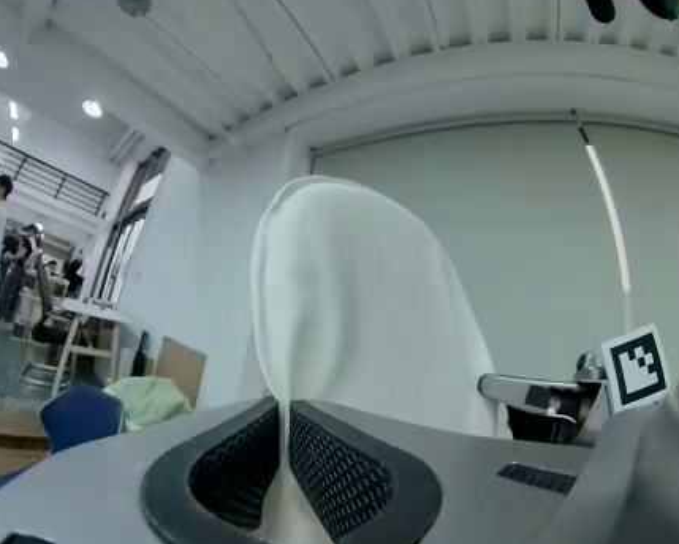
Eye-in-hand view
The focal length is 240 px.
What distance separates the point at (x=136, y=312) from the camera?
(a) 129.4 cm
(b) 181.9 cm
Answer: b
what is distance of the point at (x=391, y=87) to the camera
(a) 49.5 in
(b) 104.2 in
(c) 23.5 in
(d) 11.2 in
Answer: a
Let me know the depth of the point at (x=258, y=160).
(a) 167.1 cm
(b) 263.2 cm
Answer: a
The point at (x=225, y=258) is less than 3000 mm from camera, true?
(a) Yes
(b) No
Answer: a
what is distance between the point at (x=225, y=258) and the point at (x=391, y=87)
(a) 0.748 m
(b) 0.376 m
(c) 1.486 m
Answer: c
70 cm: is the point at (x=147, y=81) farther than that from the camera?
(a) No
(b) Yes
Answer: b
